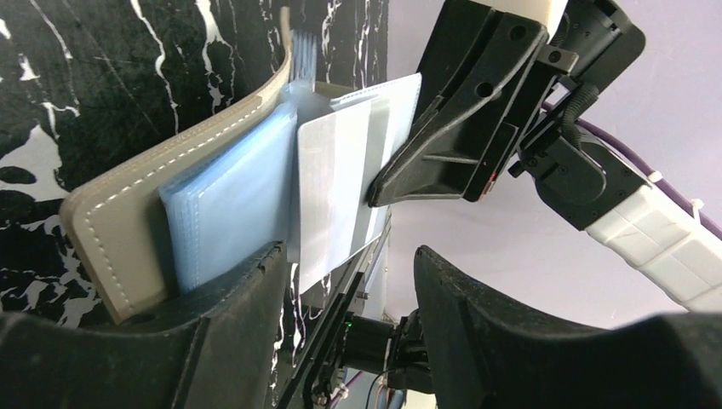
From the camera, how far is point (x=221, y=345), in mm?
78 millimeters.

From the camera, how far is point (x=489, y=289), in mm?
97 millimeters.

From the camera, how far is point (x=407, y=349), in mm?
405 millimeters.

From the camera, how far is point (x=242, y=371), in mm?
93 millimeters.

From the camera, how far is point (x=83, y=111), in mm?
116 millimeters.

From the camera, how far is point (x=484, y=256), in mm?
671 millimeters.

